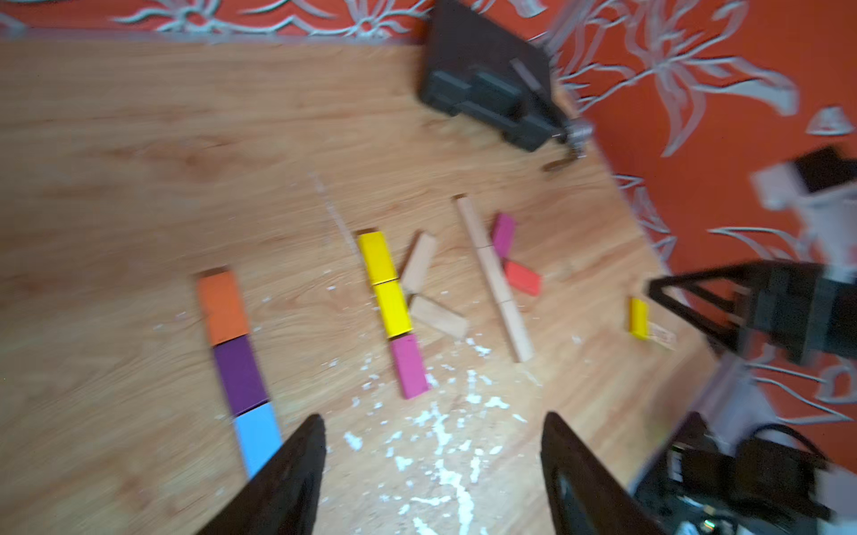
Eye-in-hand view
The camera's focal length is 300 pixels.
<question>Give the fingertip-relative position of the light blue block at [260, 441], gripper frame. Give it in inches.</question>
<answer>left: 5.9 inches, down: 6.4 inches, forward: 4.1 inches</answer>
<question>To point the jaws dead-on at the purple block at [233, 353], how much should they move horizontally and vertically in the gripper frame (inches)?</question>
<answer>left: 7.2 inches, down: 4.3 inches</answer>
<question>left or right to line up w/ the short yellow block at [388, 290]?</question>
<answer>left</answer>
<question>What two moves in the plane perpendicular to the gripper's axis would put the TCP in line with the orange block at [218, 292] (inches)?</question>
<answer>left: 8.0 inches, down: 2.7 inches</answer>
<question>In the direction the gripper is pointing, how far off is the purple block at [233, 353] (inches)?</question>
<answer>5.7 inches</answer>
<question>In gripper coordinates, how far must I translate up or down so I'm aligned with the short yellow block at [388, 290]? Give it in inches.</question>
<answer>down: 4.0 inches</answer>
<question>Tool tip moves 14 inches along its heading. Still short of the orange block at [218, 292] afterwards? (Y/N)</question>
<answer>N</answer>
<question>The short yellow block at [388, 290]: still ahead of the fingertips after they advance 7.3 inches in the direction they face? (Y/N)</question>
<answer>Y</answer>
